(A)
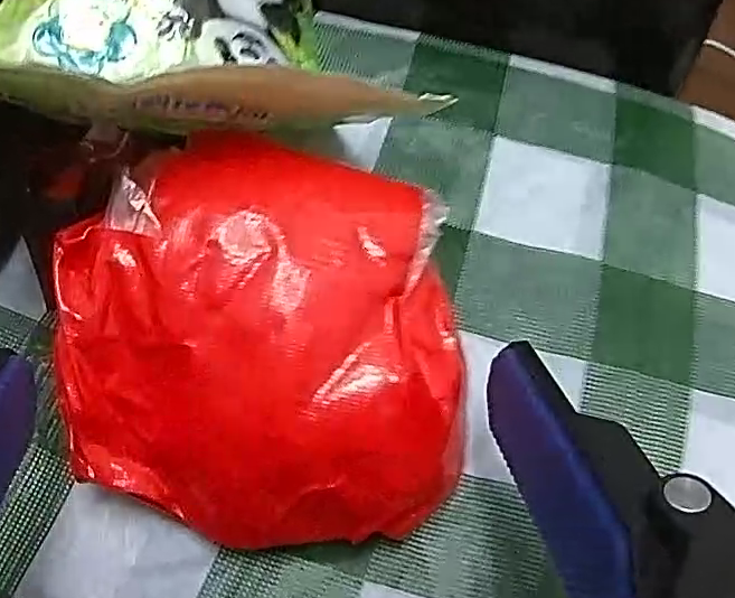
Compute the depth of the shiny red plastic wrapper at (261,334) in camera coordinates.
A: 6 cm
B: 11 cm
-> B
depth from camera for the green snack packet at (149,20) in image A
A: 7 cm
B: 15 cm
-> B
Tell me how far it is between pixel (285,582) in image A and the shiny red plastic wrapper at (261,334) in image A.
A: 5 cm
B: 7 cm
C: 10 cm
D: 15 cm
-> A
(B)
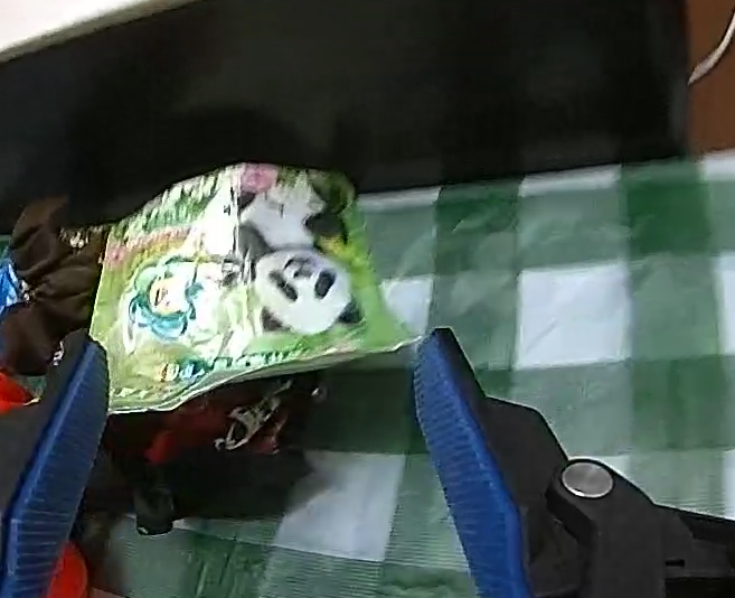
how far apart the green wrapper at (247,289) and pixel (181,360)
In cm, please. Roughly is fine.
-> 3 cm
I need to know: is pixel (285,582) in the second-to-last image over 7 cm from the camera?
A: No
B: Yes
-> B
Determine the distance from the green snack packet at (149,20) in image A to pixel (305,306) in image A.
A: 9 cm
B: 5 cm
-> A
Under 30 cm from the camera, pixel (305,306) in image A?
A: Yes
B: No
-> A
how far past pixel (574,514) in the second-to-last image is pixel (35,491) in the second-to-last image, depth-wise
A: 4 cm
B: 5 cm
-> A
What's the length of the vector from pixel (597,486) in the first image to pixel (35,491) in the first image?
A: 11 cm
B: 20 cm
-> A
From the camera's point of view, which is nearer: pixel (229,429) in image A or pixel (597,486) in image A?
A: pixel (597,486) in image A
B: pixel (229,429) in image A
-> A
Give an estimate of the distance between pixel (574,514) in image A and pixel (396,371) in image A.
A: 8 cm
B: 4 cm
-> B
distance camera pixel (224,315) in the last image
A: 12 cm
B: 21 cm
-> B
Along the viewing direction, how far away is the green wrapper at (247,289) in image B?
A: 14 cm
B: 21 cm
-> B
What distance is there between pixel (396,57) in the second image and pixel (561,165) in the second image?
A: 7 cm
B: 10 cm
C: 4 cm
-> A
